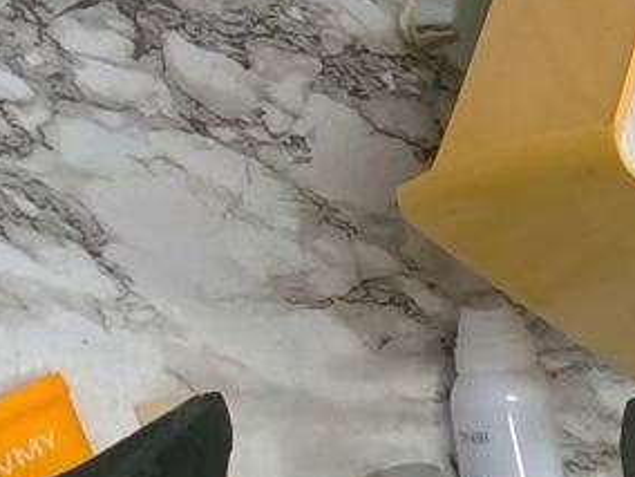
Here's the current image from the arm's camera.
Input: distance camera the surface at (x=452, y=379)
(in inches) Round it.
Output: I'd estimate 15 inches.
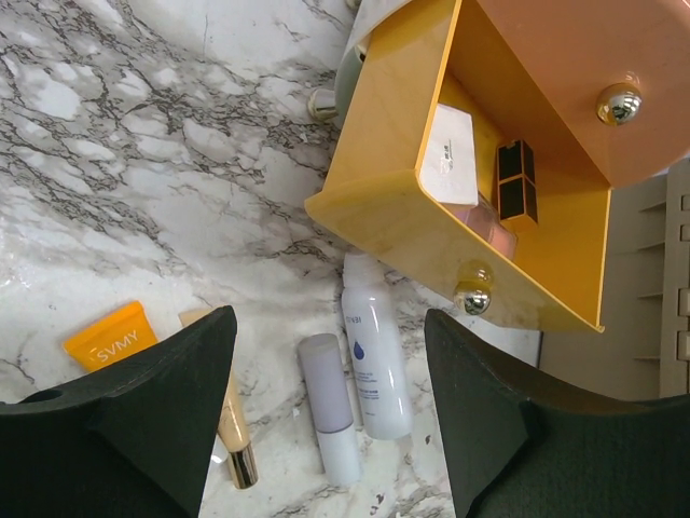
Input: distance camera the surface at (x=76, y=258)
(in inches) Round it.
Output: I'd estimate 10 inches.
